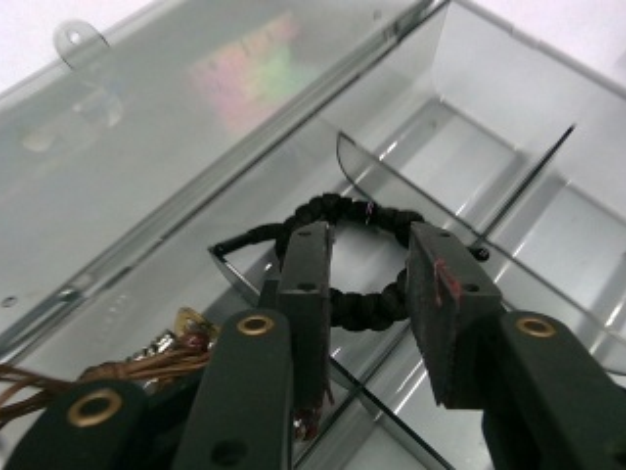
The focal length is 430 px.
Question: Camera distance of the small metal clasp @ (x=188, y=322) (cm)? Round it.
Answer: 13 cm

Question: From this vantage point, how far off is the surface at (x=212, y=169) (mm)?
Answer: 170 mm

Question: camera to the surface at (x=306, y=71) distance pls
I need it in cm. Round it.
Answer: 19 cm

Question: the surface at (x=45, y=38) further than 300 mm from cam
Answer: Nope

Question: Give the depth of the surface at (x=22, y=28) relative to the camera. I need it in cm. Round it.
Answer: 20 cm

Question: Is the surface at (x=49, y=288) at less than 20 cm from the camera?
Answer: Yep

